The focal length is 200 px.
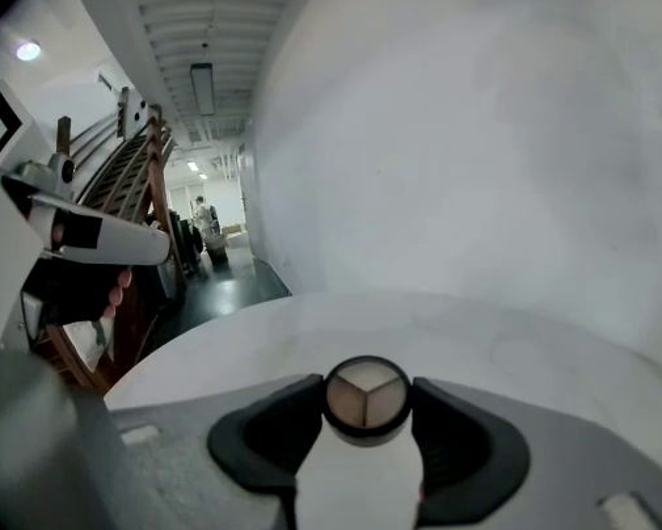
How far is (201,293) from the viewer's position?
7.421 feet

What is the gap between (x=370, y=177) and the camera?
0.537 meters

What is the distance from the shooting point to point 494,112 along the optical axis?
209 millimetres

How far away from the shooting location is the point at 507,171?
22.0 centimetres

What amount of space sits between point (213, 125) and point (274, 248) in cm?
236.7

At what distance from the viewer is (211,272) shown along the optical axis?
289.2 cm

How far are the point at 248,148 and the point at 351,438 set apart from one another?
3.110 m

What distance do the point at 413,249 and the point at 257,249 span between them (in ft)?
9.553

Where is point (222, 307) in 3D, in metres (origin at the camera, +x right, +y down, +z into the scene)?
(-1.110, 0.411, 1.910)

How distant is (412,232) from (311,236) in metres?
0.703

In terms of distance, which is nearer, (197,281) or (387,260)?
(387,260)

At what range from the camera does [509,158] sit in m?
0.212

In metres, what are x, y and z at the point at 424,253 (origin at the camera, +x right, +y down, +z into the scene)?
(0.211, -0.028, 0.417)

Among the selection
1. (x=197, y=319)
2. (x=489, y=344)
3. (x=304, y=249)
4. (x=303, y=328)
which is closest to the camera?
(x=489, y=344)

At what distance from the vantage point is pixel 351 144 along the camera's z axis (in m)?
0.578

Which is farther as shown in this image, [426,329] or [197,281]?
[197,281]

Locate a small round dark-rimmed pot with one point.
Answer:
[367,396]

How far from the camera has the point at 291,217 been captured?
1.342 m
